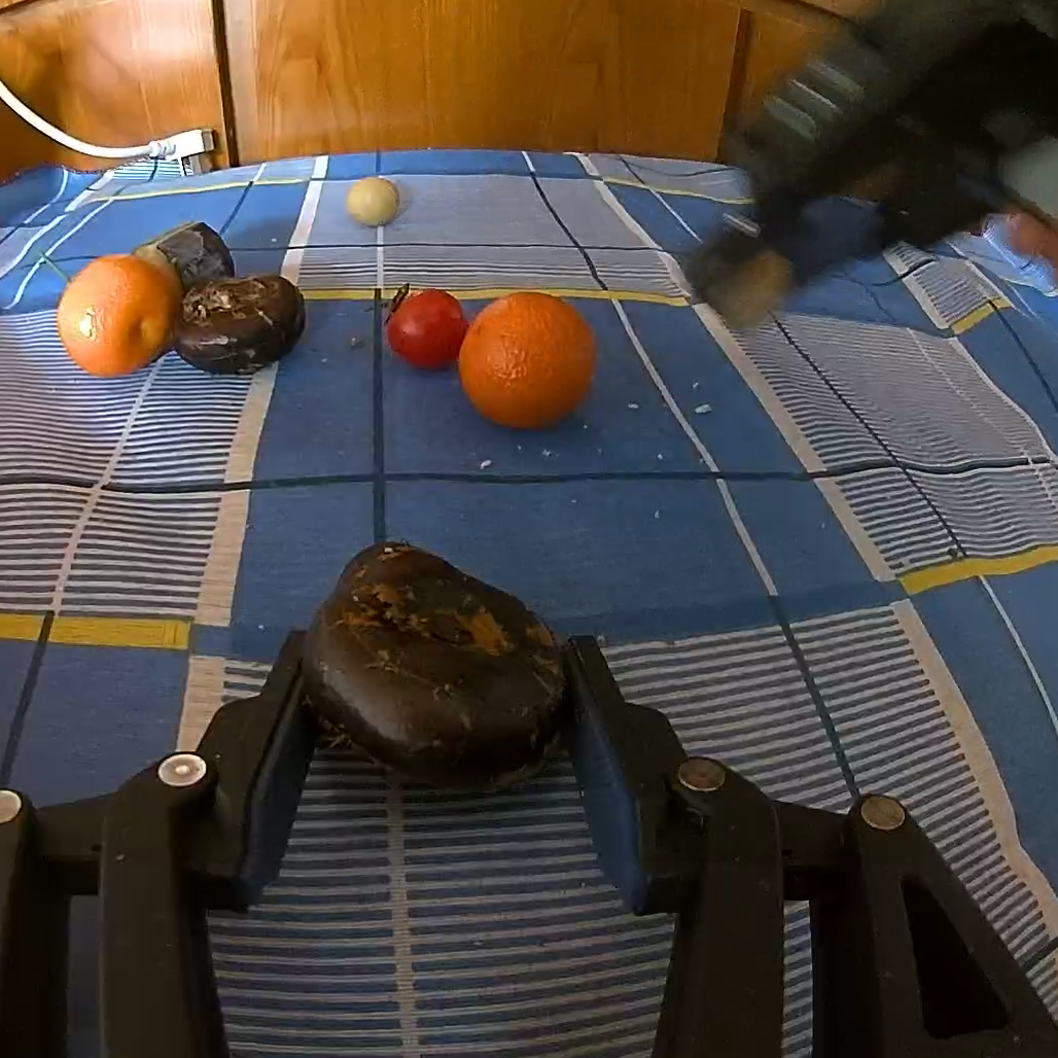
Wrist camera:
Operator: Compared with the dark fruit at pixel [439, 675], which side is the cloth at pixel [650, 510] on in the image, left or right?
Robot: Right
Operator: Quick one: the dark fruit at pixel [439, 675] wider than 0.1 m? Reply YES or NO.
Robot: NO
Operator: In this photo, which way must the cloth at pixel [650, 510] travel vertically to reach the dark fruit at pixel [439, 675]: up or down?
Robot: Down
